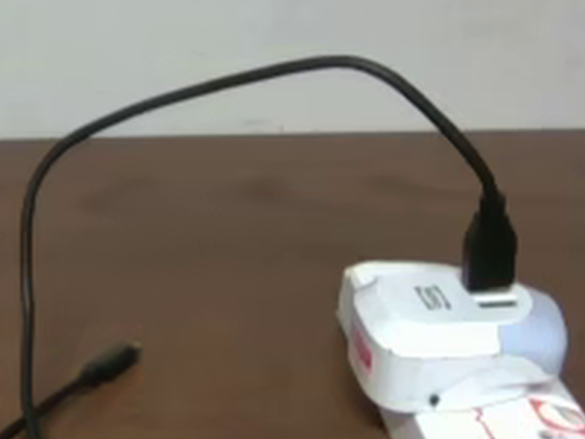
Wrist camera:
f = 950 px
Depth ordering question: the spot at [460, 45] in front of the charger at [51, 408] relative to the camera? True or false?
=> false
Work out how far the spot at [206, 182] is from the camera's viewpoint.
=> 56 centimetres
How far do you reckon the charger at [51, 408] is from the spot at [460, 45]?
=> 37 centimetres
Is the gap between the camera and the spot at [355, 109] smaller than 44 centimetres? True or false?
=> false
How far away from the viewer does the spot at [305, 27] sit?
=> 60 centimetres
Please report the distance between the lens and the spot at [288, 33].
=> 60 centimetres
